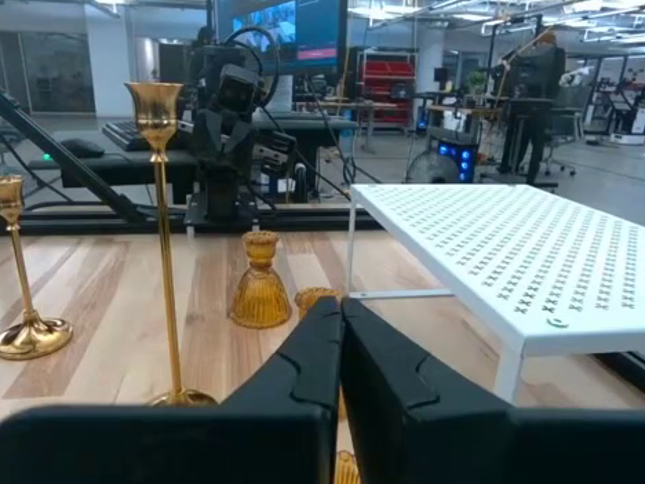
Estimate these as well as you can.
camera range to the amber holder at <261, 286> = 47.5 cm
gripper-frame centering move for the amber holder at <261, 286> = Left 4.9 cm; down 15.8 cm
